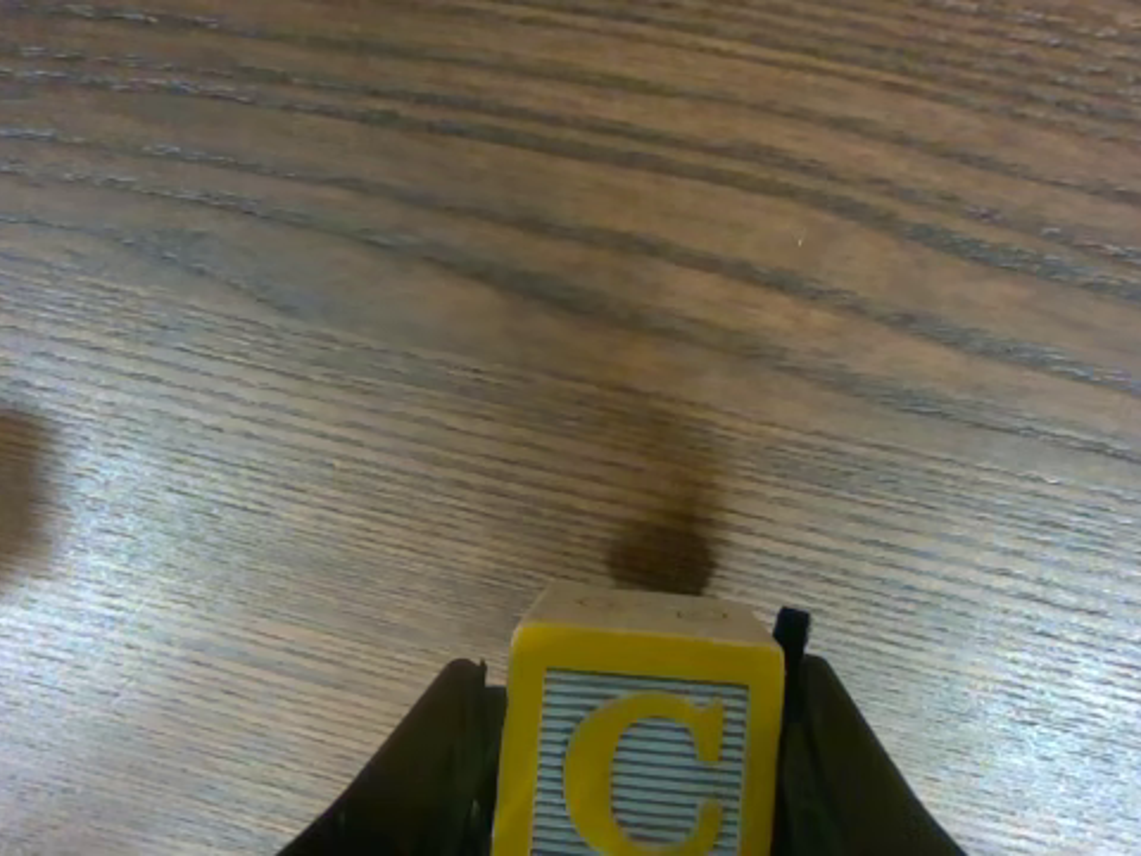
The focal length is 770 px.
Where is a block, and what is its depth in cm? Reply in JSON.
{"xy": [638, 757], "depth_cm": 7.6}
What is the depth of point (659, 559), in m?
0.118
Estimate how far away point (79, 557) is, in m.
0.131
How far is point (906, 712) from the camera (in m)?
0.120
